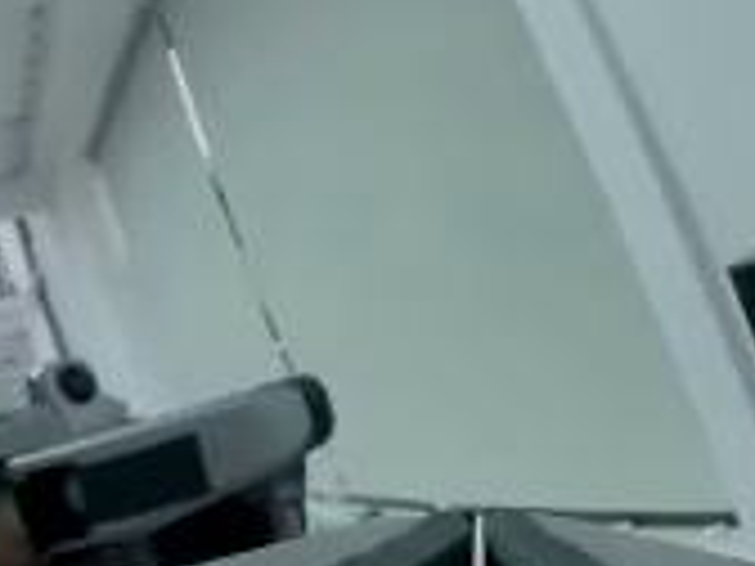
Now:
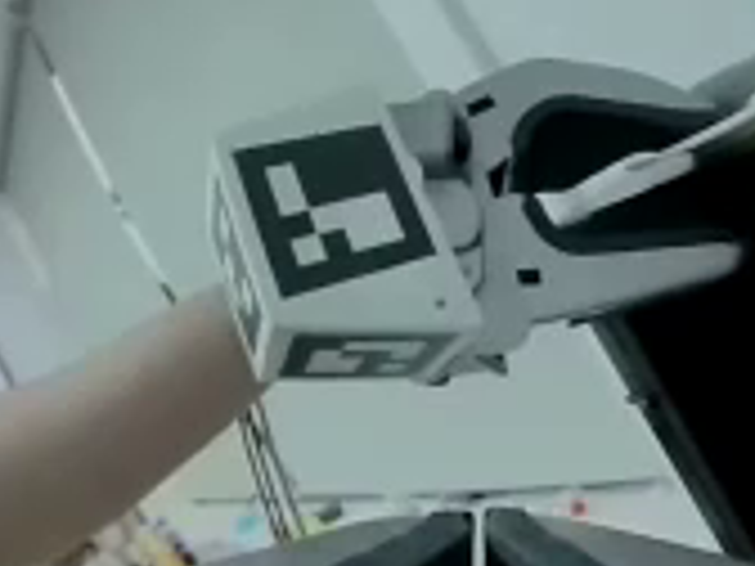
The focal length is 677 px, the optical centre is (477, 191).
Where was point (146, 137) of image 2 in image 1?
[256, 130]
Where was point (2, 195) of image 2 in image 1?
[94, 161]
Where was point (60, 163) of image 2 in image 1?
[159, 139]
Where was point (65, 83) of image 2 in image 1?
[183, 64]
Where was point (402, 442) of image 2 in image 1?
[463, 457]
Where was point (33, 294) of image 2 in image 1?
[106, 261]
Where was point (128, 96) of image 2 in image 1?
[249, 89]
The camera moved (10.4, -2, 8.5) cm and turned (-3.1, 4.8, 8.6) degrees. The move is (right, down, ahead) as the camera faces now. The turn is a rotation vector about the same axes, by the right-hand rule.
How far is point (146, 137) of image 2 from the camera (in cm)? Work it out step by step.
Match in image 1: (256, 130)
Lens distortion: too large to triangulate
Estimated depth ≈ 180.9 cm
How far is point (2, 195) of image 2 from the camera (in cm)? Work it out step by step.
Match in image 1: (94, 161)
Lens distortion: too large to triangulate
Estimated depth ≈ 314.3 cm
